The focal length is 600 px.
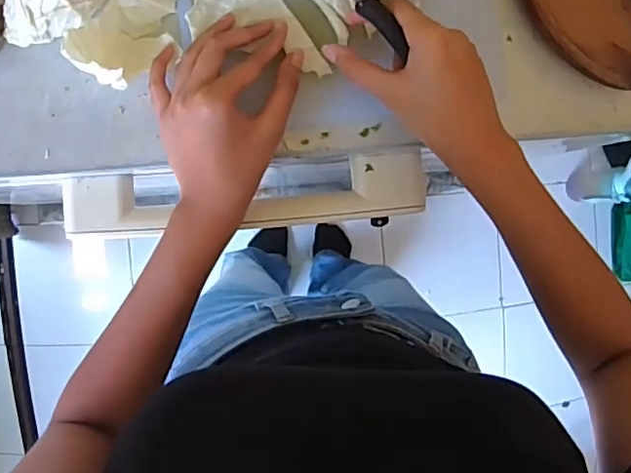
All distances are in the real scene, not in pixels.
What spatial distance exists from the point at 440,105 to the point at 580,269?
0.151m

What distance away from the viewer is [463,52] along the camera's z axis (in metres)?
0.359

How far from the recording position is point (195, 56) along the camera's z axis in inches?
15.10

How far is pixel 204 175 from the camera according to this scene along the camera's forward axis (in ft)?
1.274

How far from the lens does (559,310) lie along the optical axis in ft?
1.300

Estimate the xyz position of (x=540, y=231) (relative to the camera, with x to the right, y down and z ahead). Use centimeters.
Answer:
(14.9, 0.0, 38.0)

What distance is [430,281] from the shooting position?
1423 millimetres

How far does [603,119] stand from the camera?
0.464 meters

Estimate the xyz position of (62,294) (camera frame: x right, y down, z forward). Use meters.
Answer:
(-0.575, 0.146, 1.285)

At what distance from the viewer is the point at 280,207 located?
1.533 ft

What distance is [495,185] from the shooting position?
1.231ft

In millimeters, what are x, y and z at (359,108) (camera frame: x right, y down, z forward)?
(33, -93, 433)

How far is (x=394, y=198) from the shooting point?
0.463 metres
